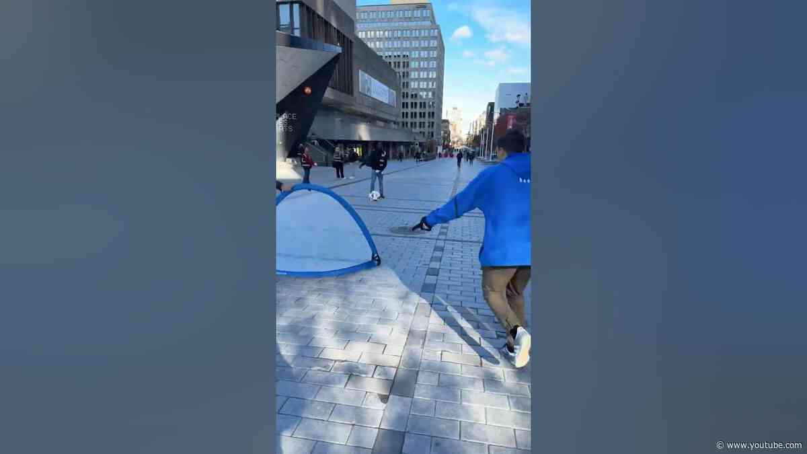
Please compare the man in blue hoodie at [501, 237] and the grey paving stone at [323, 430] and say which is nearer to the camera.
A: the grey paving stone
B: the man in blue hoodie
A
What's the spatial distance between the grey paving stone at [323, 430] and the man in blue hoodie at [501, 237]?
A: 11.9 feet
B: 5.7 feet
B
Measure the grey paving stone at [323, 430] for me, longest side.
A: 0.5 feet
B: 4.0 feet
C: 2.0 feet
D: 1.0 feet
D
What is the length of the man in blue hoodie at [501, 237] at its widest or tallest, whichever is longer?
A: 10.8 feet
B: 5.1 feet
B
